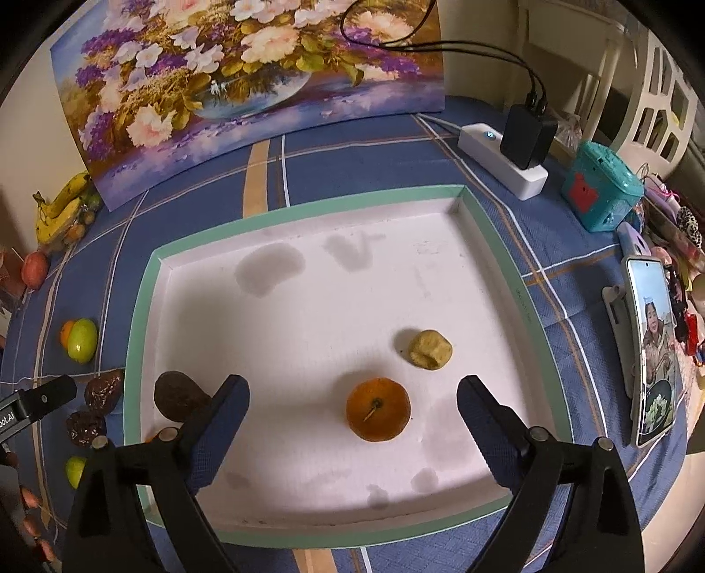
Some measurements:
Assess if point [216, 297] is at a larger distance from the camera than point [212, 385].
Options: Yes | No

Yes

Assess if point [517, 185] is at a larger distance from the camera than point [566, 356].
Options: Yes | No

Yes

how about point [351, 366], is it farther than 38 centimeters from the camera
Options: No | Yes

No

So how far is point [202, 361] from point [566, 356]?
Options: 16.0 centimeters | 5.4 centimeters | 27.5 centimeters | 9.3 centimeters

27.5 centimeters

